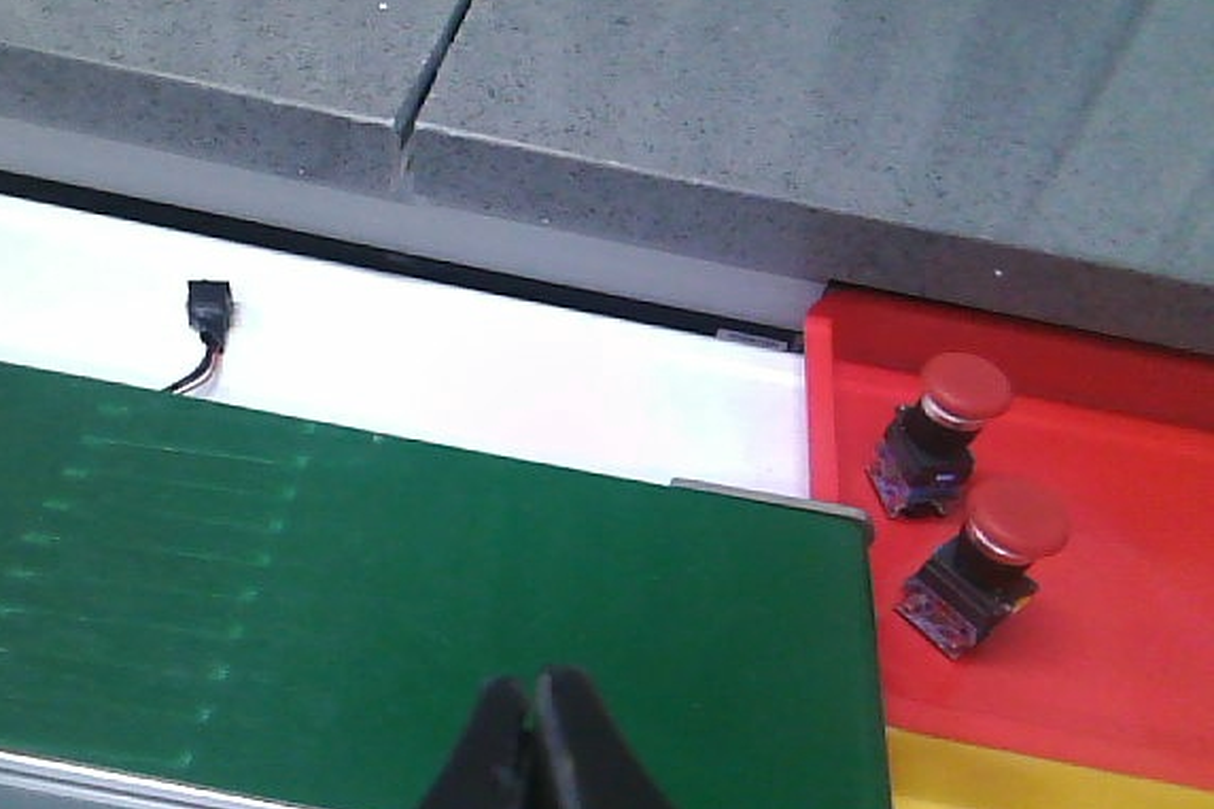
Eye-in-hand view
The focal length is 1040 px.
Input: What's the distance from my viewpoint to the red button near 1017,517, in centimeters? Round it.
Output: About 39 centimeters
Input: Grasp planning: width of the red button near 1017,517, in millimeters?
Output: About 36 millimeters
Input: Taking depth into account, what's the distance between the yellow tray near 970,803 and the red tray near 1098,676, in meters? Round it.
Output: About 0.09 meters
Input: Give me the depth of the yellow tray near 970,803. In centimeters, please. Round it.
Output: About 39 centimeters
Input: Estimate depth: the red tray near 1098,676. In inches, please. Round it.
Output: About 17 inches
